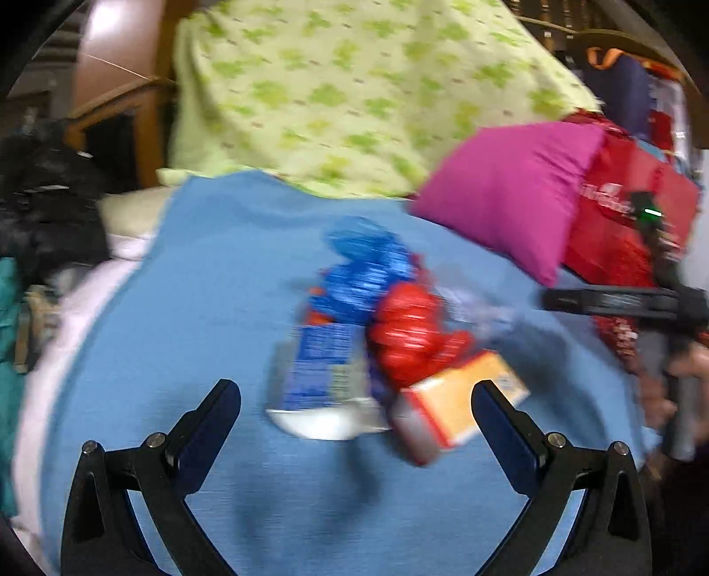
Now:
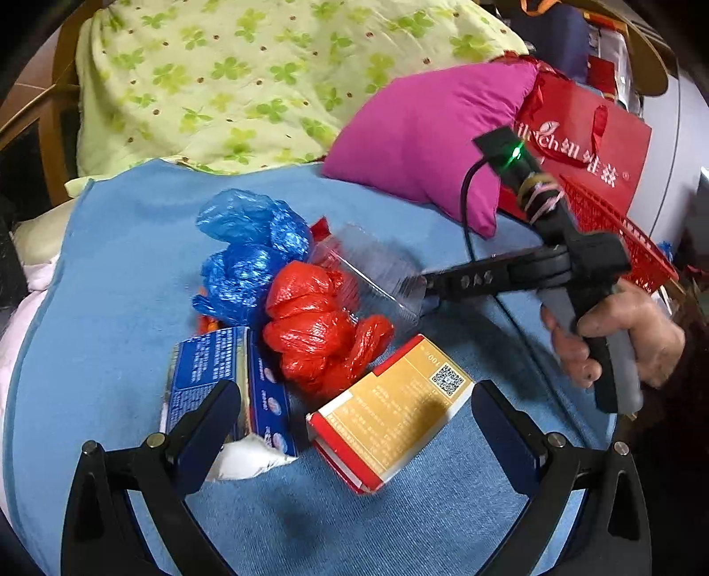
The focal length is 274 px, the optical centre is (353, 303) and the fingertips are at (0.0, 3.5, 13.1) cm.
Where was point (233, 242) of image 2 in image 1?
[354, 259]
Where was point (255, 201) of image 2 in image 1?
[375, 230]
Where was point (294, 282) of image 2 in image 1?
[406, 297]
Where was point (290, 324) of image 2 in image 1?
[397, 326]
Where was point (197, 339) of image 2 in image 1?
[314, 328]
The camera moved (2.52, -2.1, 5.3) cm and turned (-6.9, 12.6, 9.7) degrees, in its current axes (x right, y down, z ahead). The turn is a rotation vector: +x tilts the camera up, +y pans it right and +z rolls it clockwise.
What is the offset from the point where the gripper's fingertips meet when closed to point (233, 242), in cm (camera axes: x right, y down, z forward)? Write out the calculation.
Same point in image 1: (354, 259)
Lens distortion: too large to triangulate
Estimated depth ≈ 18.6 cm
Right of the camera ≈ -8.9 cm
Down from the camera ≈ -4.6 cm
Offset = (right, down, depth) − fingertips = (-8.9, -4.6, 18.6) − (0.0, 3.5, 13.1) = (-8.9, -8.1, 5.5) cm
Between the fingers? no
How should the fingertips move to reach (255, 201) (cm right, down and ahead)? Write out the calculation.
Same point in image 1: (375, 230)
Lens distortion: too large to triangulate
Estimated depth ≈ 18.3 cm
Right of the camera ≈ -7.3 cm
Down from the camera ≈ -7.6 cm
Offset = (right, down, depth) − fingertips = (-7.3, -7.6, 18.3) − (0.0, 3.5, 13.1) = (-7.3, -11.1, 5.2) cm
Between the fingers? no
